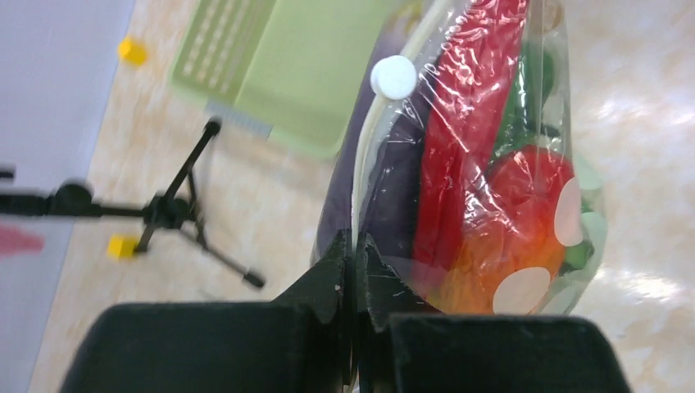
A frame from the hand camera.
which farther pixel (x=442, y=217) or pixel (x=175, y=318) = pixel (x=442, y=217)
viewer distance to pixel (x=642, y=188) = 0.243 m
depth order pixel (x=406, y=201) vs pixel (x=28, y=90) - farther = pixel (x=28, y=90)
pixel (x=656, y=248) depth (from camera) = 0.236 m
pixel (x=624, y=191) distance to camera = 0.247 m
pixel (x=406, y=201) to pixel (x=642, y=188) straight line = 0.198 m
